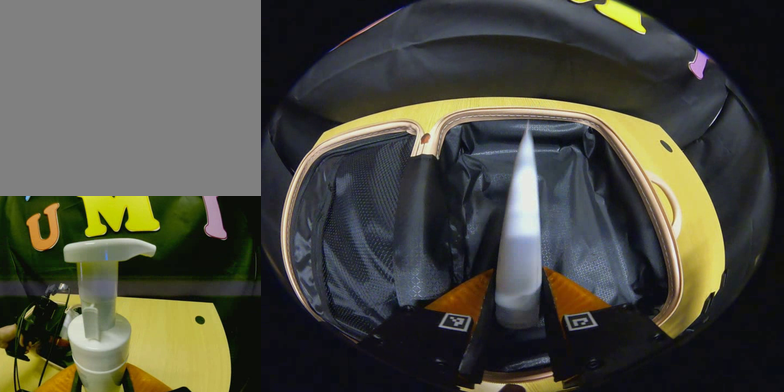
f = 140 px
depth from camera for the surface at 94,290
Approximately 7.3 cm.
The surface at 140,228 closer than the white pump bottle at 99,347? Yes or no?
No.
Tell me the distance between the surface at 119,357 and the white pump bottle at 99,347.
Approximately 1.7 cm.
